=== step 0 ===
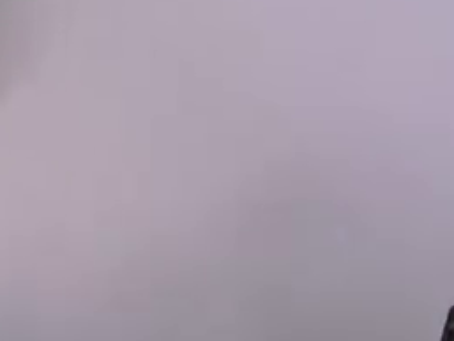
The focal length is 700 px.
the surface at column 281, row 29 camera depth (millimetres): 199
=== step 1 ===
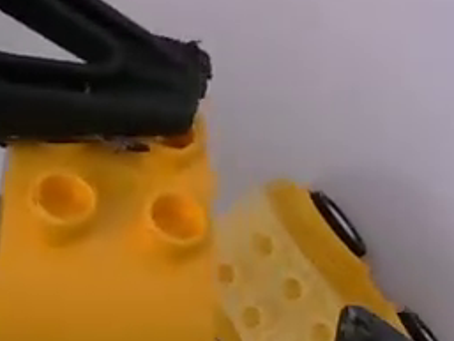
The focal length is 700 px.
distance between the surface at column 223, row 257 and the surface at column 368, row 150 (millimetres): 71
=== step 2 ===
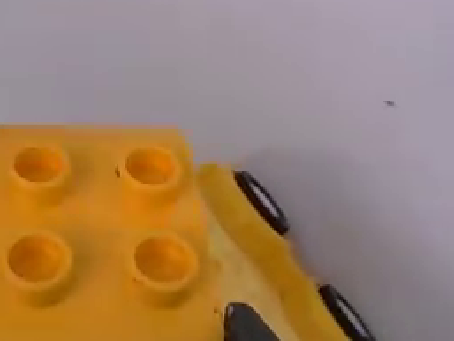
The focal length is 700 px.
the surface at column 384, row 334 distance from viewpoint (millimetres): 247
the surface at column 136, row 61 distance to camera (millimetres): 297
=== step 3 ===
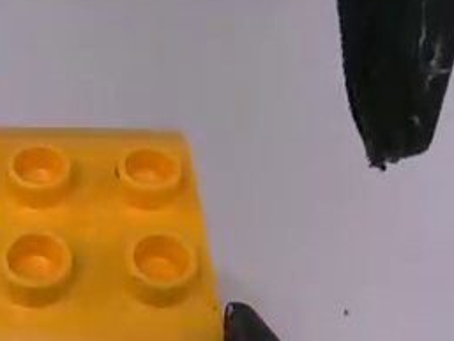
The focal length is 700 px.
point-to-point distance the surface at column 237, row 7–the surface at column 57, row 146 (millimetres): 265
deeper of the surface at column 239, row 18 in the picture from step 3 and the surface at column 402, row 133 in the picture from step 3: surface at column 239, row 18 in the picture from step 3
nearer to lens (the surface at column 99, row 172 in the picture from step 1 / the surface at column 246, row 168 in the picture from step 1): surface at column 99, row 172 in the picture from step 1
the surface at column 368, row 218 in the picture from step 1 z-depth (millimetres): 266
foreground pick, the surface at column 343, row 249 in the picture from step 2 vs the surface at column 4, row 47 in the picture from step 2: surface at column 343, row 249 in the picture from step 2
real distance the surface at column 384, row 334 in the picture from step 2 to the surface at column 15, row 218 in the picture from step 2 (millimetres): 178
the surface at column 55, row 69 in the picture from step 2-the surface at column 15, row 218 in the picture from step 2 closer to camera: surface at column 15, row 218 in the picture from step 2
